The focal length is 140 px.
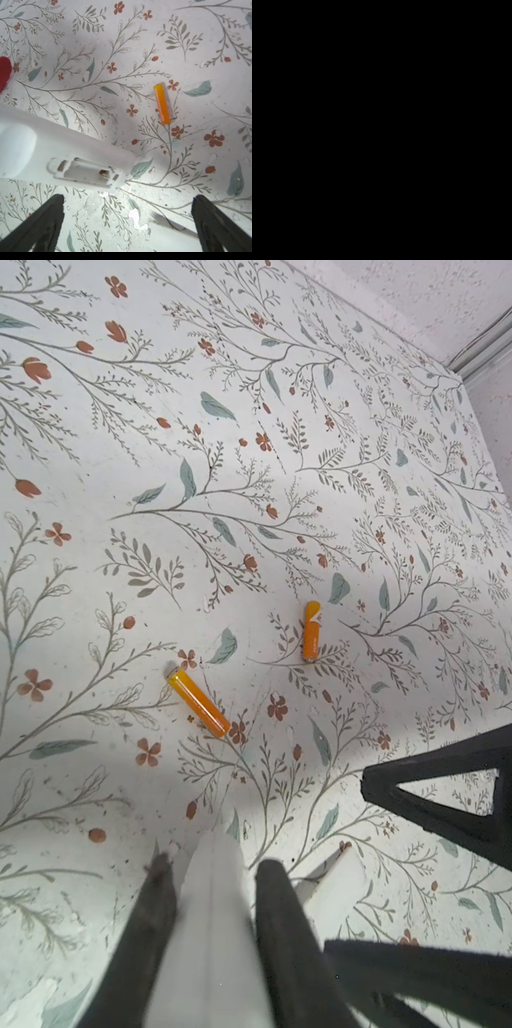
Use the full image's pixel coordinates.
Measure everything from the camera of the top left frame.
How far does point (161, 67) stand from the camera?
0.540 ft

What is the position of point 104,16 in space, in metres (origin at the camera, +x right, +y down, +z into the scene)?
(-0.031, -0.146, 0.198)

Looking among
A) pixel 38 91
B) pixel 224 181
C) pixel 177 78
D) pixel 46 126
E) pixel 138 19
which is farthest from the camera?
pixel 38 91

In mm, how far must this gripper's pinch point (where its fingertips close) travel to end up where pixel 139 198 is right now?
76

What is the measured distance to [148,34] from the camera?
0.17 m

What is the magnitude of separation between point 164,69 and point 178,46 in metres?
0.03

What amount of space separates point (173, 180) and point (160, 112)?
0.232ft

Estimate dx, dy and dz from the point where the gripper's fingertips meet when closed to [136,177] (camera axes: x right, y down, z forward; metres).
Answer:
(0.011, 0.008, 0.071)

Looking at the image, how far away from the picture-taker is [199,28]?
0.499 feet

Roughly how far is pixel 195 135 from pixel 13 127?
15.5cm

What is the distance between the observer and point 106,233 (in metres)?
0.18

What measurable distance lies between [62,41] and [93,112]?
0.12 meters

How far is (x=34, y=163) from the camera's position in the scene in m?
0.10

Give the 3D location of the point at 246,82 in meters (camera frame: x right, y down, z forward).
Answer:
(0.118, -0.040, 0.134)

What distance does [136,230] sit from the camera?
0.16 meters

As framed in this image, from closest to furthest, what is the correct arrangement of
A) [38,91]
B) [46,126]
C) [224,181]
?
1. [46,126]
2. [224,181]
3. [38,91]

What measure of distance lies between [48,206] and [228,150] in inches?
6.11

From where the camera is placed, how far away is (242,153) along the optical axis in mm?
132

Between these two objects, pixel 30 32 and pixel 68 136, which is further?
pixel 30 32

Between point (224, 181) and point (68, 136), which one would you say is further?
point (224, 181)

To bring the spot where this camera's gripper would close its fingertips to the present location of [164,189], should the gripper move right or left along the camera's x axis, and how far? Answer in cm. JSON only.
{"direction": "right", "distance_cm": 4.1}

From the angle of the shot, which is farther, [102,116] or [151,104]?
[102,116]

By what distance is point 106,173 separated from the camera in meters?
0.15

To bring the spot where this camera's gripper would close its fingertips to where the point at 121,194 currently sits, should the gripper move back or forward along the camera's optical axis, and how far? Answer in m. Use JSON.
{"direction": "forward", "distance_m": 0.076}

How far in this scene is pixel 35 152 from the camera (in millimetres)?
102

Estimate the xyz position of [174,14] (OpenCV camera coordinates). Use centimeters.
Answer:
(5.7, -12.5, 16.3)

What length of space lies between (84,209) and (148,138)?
12.3 centimetres
